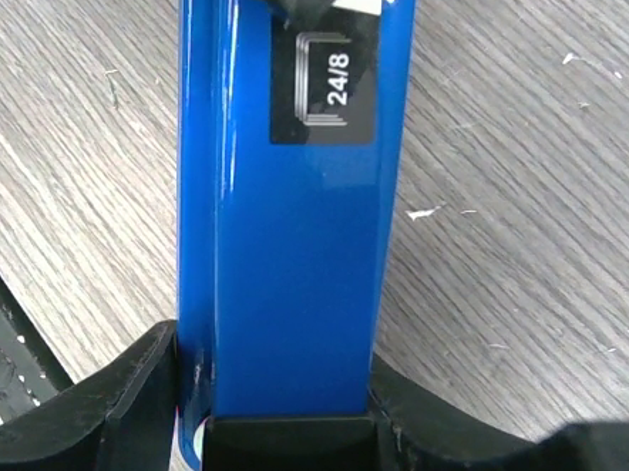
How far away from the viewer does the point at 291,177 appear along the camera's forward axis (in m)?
0.077

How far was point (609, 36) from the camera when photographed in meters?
0.162

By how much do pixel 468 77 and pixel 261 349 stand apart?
11.4 centimetres

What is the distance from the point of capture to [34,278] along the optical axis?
175 millimetres

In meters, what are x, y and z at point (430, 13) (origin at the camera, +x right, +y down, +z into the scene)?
(0.033, -0.064, 0.170)

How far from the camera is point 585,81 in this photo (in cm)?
16.1

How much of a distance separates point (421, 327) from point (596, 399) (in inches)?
1.86

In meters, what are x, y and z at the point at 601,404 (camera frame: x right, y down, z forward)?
(0.074, 0.044, 0.148)

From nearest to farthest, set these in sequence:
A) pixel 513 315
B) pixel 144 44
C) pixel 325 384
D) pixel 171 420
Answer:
pixel 325 384 → pixel 171 420 → pixel 513 315 → pixel 144 44

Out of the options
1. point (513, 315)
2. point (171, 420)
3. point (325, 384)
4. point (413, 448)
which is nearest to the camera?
point (413, 448)

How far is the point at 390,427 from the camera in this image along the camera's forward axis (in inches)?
3.17

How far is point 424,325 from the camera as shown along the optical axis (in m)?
0.157

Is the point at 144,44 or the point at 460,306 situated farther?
the point at 144,44

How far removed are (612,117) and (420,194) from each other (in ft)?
0.176

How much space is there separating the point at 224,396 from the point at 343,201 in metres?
0.036

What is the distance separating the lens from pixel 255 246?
0.079 meters

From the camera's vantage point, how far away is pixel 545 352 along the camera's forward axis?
152mm

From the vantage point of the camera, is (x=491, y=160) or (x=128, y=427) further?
(x=491, y=160)

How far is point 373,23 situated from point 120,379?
0.072 meters

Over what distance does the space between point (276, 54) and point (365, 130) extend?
0.050 feet

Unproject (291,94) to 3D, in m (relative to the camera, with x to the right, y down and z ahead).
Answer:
(-0.003, -0.018, 0.074)

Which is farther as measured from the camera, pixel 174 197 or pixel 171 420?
pixel 174 197

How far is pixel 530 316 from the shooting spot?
0.505ft
